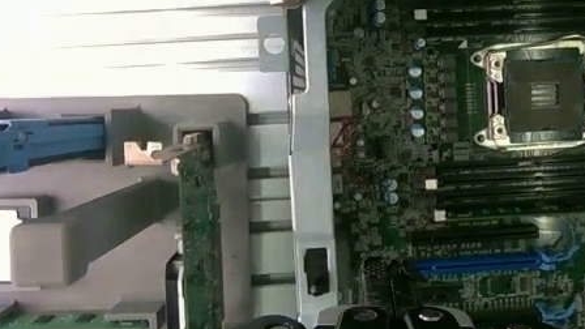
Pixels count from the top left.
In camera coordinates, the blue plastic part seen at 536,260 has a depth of 35.8 cm.
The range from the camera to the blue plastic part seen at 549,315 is 35.8 cm.
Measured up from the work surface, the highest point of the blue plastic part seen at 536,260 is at 3.0 cm.
